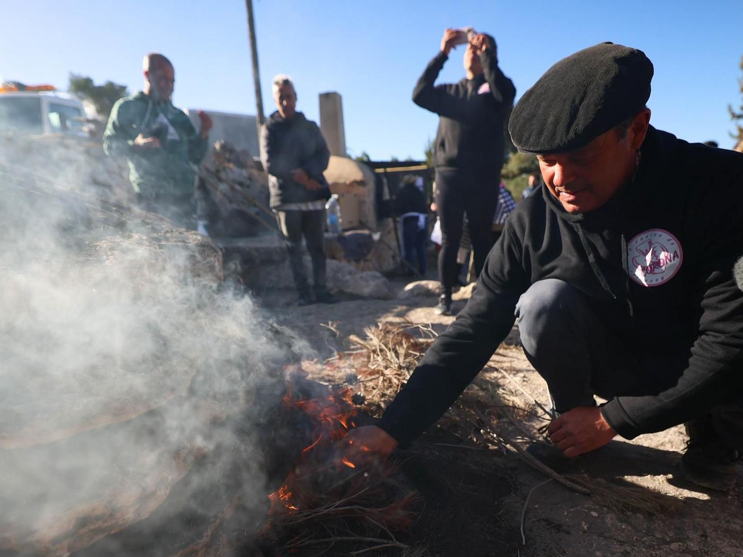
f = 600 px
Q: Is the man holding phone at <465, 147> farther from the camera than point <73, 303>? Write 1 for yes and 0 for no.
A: 1
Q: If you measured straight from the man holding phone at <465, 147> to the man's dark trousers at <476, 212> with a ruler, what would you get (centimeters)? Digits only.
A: 43.0
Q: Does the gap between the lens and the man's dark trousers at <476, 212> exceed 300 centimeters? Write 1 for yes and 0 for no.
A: 1
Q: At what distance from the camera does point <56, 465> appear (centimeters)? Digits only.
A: 138.2
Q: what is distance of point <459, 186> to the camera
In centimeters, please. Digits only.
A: 391.5
